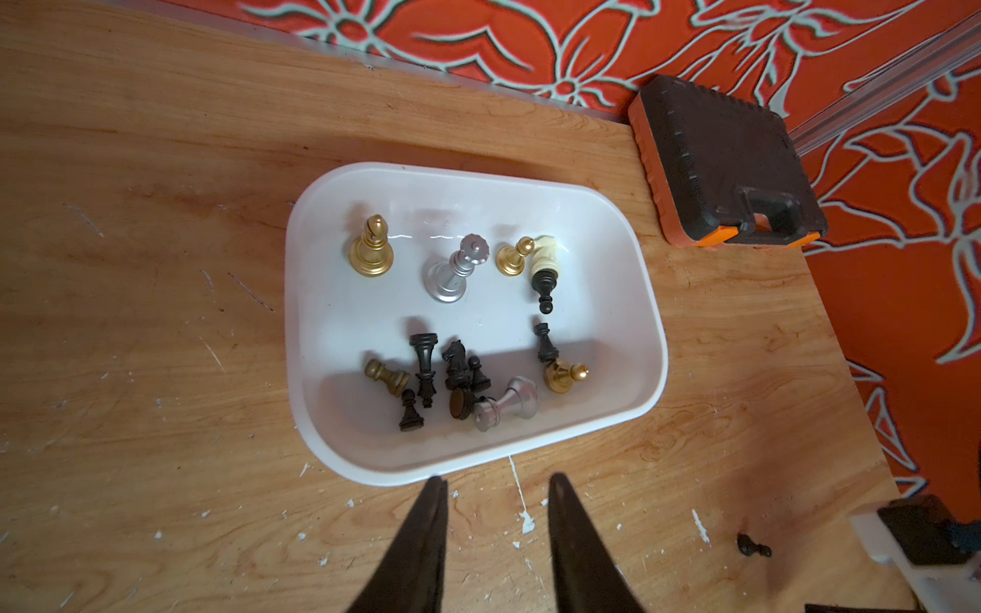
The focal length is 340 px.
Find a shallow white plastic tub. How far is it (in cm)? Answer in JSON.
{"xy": [352, 315], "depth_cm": 23.1}
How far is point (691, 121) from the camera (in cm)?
39.3
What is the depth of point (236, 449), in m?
0.189
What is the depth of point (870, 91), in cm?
50.3
